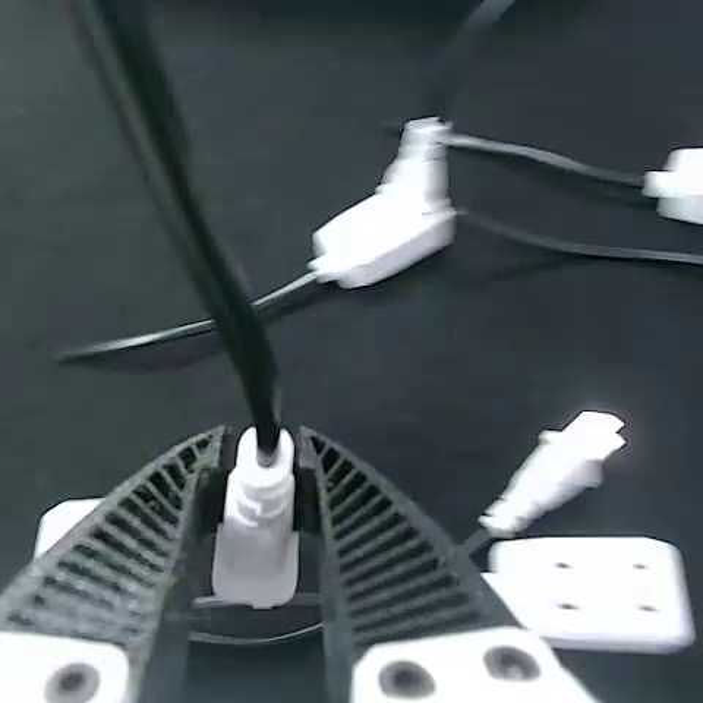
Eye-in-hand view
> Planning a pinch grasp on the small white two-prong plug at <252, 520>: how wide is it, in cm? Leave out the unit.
1.3
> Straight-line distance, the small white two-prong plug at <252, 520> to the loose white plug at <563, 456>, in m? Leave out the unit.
0.144
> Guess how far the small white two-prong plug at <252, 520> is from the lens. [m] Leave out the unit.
0.120
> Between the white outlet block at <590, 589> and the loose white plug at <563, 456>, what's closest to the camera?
white outlet block
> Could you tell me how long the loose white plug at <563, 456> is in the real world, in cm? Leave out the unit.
5.6
